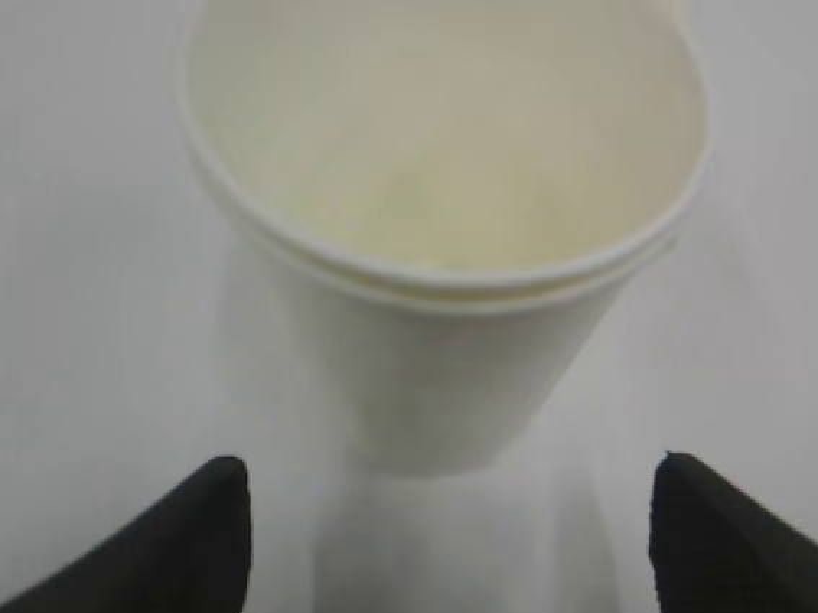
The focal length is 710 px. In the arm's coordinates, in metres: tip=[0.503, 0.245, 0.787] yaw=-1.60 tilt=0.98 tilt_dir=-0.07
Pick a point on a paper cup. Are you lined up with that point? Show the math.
Paper cup: pixel (446, 244)
Where the gripper would land, going straight down: (439, 563)
Error right in the picture ≈ 0.000 m
Error up in the picture ≈ 0.070 m
Picture right, in the arm's axes = (cos(yaw), sin(yaw)) = (cos(-1.60), sin(-1.60)) = (-0.029, -1.000)
Picture up, in the arm's axes = (-sin(yaw), cos(yaw)) = (1.000, -0.029)
Move = error right · picture right + error up · picture up = 0.000 · (-0.029, -1.000) + 0.070 · (1.000, -0.029) = (0.070, -0.002) m
Goal = tip + move = (0.503, 0.245) + (0.070, -0.002) = (0.573, 0.243) m
Distance to move = √(0.070² + (-0.002)²) = 0.070 m
Lined up (within 0.02 m)? 0.070 ≥ 0.02, so no
